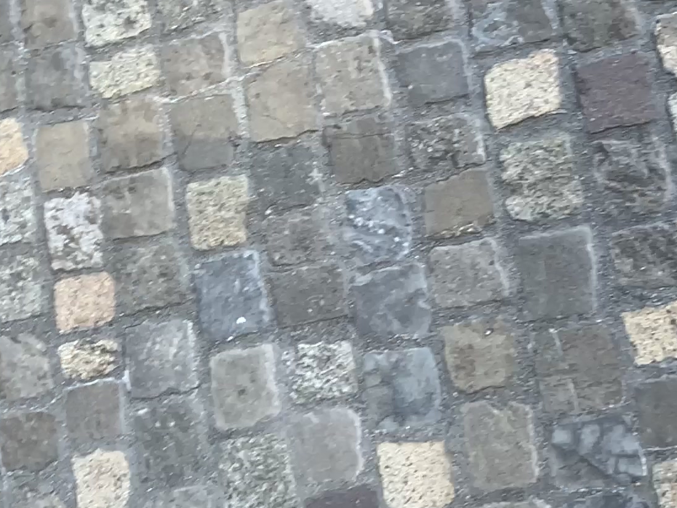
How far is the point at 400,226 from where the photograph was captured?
48.7 inches

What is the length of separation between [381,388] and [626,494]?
0.32 metres

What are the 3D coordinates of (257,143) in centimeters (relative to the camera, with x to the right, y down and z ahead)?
(-11, -15, 131)

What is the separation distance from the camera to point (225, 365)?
4.23 ft

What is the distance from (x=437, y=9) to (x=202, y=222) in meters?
0.42

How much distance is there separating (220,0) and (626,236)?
25.1 inches

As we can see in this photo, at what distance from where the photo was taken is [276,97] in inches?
51.6

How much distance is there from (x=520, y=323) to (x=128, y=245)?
55 cm

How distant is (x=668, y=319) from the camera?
44.3 inches

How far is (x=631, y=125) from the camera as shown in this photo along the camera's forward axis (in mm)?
1164

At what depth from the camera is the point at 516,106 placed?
1.21 meters

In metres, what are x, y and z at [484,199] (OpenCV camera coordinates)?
(0.18, -0.07, 1.21)

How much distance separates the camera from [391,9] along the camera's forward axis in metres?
1.27

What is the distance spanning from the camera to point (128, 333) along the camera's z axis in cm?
134

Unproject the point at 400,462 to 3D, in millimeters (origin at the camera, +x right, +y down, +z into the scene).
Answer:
(76, 255, 1204)

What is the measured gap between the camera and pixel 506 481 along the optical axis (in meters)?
1.16
